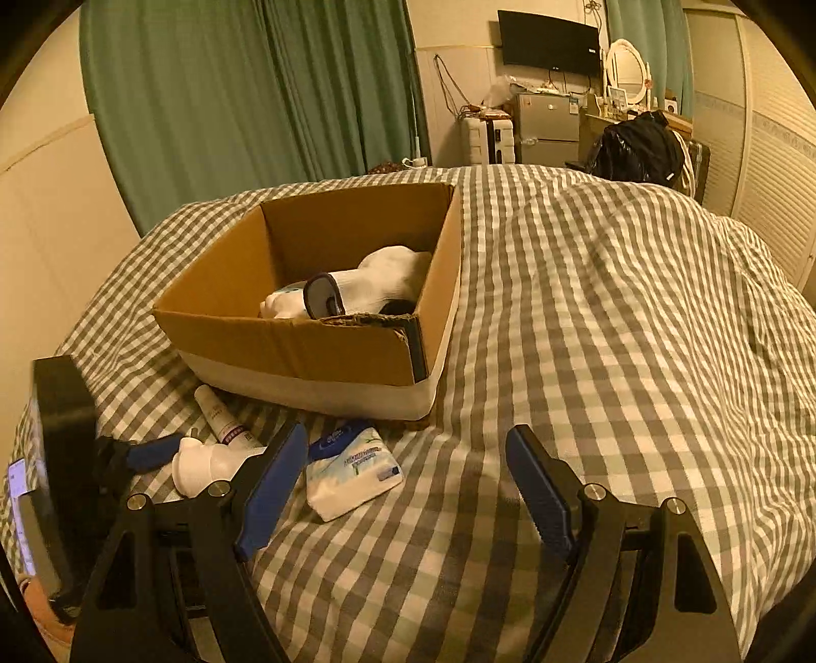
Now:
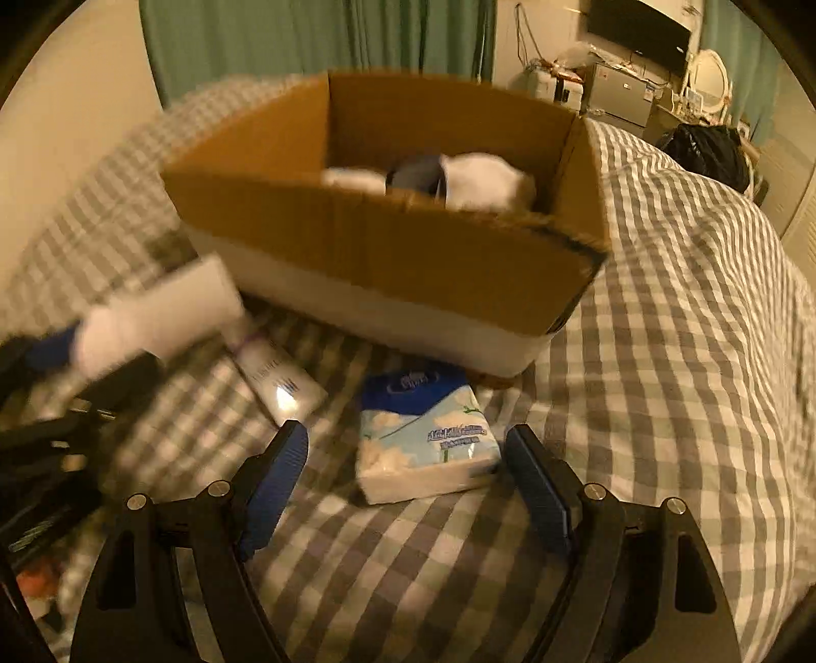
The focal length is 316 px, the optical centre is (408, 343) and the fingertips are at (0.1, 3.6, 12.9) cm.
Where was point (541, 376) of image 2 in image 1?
[447, 414]
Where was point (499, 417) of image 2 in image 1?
[414, 447]
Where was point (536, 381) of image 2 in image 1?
[444, 418]
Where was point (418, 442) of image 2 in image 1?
[339, 469]
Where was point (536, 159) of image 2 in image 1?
[430, 235]
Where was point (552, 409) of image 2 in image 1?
[450, 438]
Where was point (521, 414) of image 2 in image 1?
[428, 445]
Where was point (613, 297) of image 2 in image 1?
[502, 336]
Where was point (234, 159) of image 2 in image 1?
[202, 292]
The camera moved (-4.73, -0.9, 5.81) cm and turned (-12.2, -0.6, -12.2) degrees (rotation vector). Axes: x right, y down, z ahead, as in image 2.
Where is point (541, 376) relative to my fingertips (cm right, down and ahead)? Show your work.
In image 1: (447, 414)
Lens distortion: too large to triangulate
Estimated depth ≈ 15.2 cm
Right of the camera ≈ 6.9 cm
Down from the camera ≈ 1.7 cm
From the fingertips = (right, down, depth) − fingertips = (6.9, 1.7, 15.2) − (0.1, 3.6, 12.9) = (6.8, -1.9, 2.3) cm
Between the fingers? no
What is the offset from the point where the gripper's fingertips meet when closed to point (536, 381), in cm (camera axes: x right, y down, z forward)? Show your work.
In image 1: (444, 418)
Lens distortion: too large to triangulate
Estimated depth ≈ 15.2 cm
Right of the camera ≈ 6.6 cm
Down from the camera ≈ 2.0 cm
From the fingertips = (right, down, depth) − fingertips = (6.6, 2.0, 15.2) − (0.1, 3.6, 12.9) = (6.5, -1.6, 2.3) cm
Between the fingers? no
